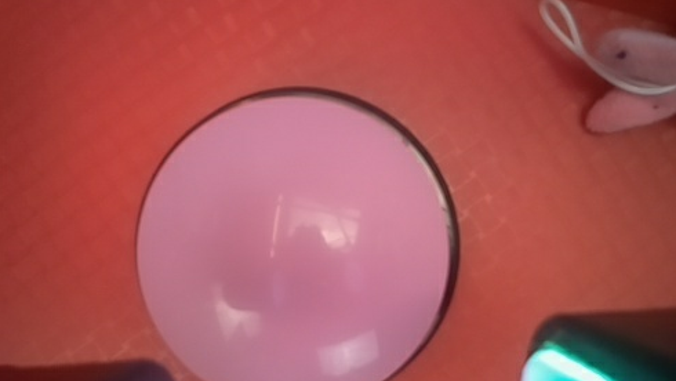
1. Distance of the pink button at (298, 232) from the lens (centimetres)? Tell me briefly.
The estimated depth of the pink button at (298, 232) from the camera is 9.9 cm.
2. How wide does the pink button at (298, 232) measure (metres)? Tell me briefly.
From the image, the width of the pink button at (298, 232) is estimated at 0.072 m.
